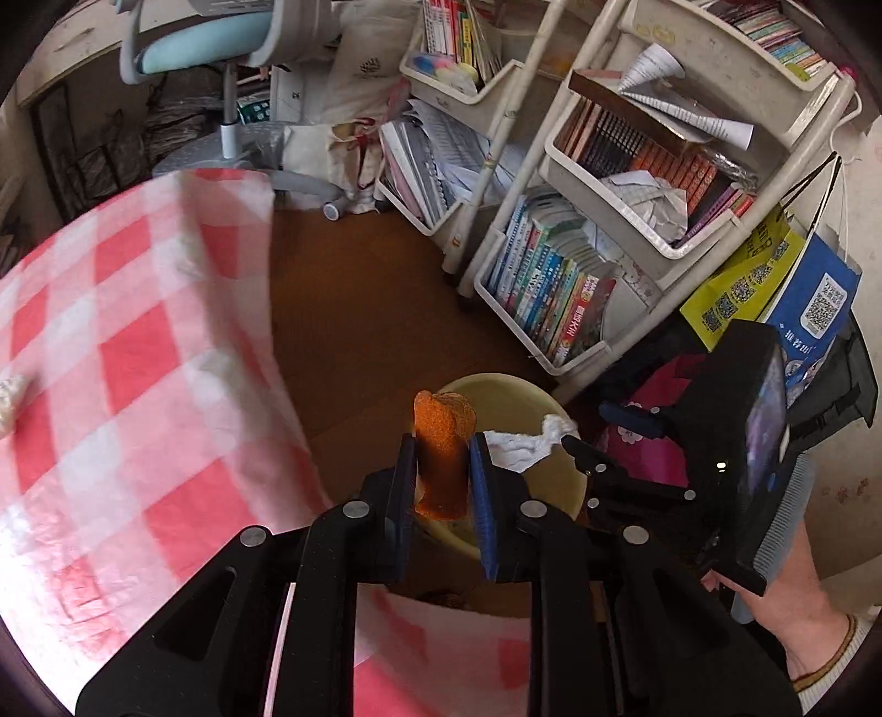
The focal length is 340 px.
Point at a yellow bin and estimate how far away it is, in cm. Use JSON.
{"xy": [552, 491], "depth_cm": 40.2}
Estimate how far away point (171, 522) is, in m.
0.106
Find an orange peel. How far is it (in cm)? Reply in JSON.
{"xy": [441, 458], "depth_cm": 11.7}
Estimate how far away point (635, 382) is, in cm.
67.2
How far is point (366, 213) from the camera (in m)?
0.874
